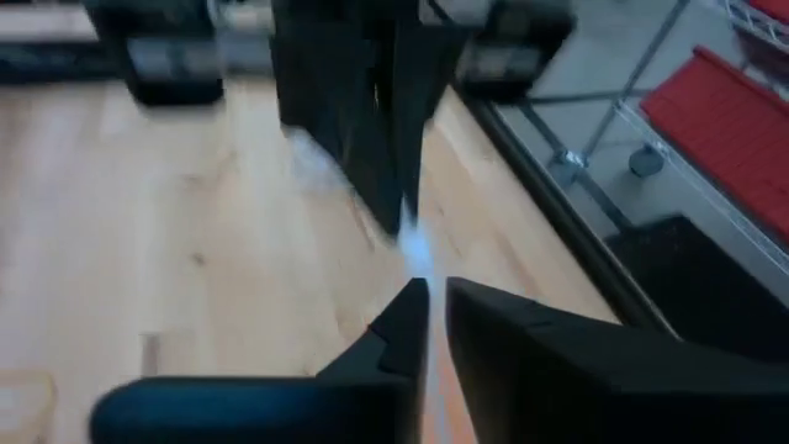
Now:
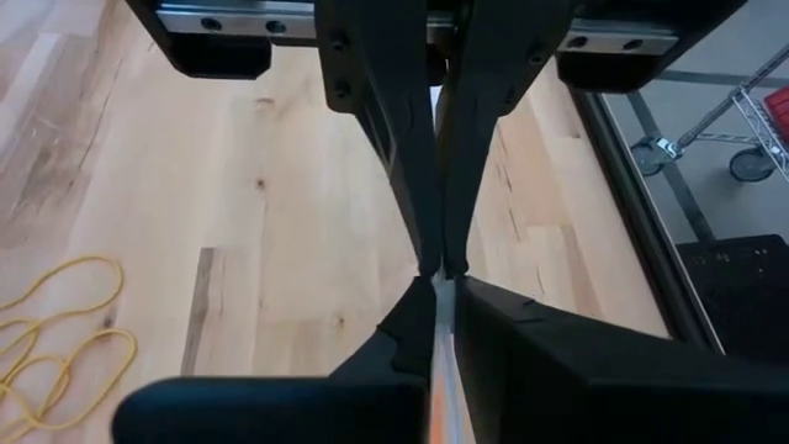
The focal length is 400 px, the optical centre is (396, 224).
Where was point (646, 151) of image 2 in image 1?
[559, 165]
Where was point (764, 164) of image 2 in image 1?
[655, 159]
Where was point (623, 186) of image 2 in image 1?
[541, 193]
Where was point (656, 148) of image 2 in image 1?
[566, 161]
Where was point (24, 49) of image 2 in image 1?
out of view
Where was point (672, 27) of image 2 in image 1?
[530, 42]
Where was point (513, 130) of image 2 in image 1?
[433, 160]
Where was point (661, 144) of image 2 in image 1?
[569, 157]
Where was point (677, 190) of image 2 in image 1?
[593, 194]
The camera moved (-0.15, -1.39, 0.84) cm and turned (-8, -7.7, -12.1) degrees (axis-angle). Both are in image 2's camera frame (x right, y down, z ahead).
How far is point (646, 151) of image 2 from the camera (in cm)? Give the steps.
In image 1: (559, 165)
Lens distortion: small
With the camera's turn undone = (559, 165) rotated by (8, 7.7, 12.1) degrees = (647, 146)
Shift in y = 146 - 151 = -5 px, too small to triangulate
Depth ≈ 129.1 cm
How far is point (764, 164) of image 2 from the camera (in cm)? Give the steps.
In image 1: (655, 159)
Lens distortion: small
With the camera's turn undone = (655, 159) rotated by (8, 7.7, 12.1) degrees = (763, 160)
Shift in y = 160 - 164 = -4 px, too small to triangulate
Depth ≈ 134.7 cm
